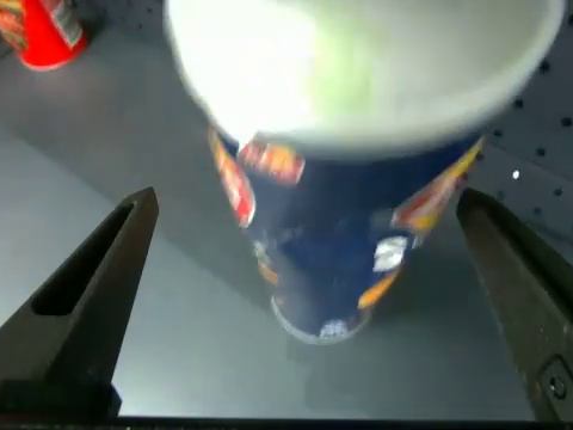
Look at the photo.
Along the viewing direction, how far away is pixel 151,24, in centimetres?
about 37.1 centimetres

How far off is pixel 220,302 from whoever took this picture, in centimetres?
about 26.5 centimetres

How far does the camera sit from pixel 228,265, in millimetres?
about 278 millimetres

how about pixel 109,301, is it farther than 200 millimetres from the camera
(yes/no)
no

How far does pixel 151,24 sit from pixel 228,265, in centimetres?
about 25.2 centimetres

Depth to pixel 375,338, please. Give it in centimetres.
about 24.8 centimetres

